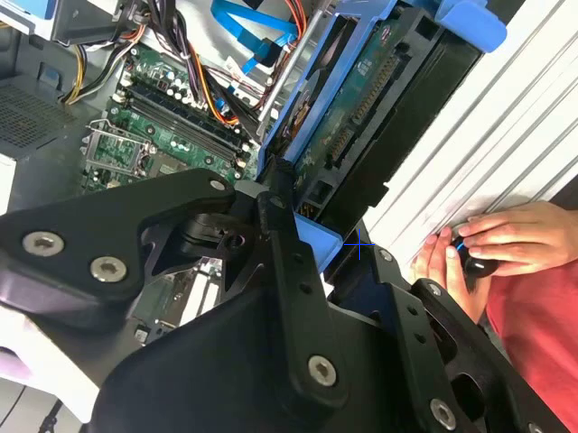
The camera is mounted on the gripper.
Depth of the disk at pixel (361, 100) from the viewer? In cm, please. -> About 11.1 centimetres.
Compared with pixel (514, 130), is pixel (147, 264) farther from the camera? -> No.
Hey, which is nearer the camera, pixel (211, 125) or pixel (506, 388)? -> Pixel (506, 388).
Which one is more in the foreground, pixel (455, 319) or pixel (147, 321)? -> Pixel (455, 319).
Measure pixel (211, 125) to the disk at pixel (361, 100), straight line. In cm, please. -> About 31.5 centimetres.
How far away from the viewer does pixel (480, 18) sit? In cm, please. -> About 8.8 centimetres.
